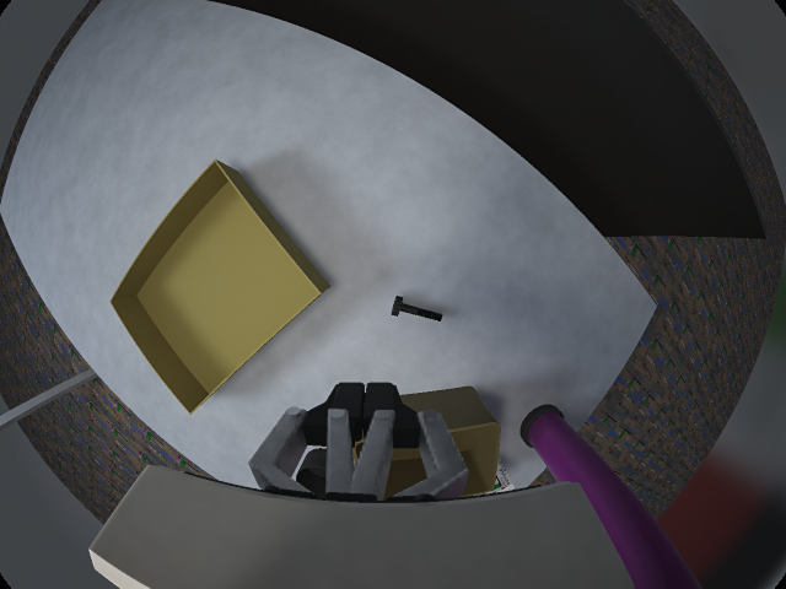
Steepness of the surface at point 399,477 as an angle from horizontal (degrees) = 90
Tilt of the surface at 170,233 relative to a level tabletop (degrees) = 90
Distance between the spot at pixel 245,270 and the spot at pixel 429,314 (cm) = 28.6
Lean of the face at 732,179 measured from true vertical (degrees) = 0
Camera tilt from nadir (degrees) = 9
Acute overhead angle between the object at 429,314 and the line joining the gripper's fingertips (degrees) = 16
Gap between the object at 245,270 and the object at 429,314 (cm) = 9.6
